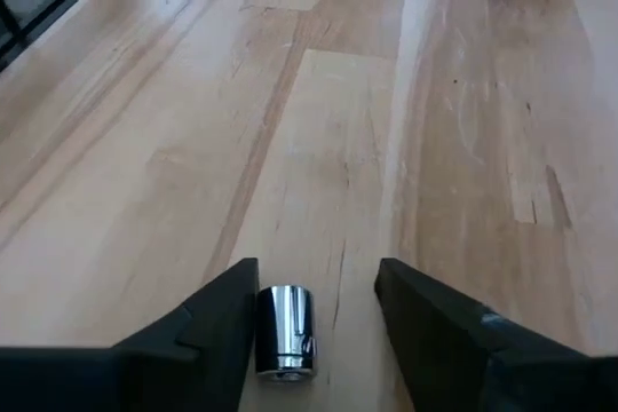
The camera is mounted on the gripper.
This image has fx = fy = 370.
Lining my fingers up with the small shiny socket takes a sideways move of 1.1 cm left.
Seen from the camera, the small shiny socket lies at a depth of 7.0 cm.
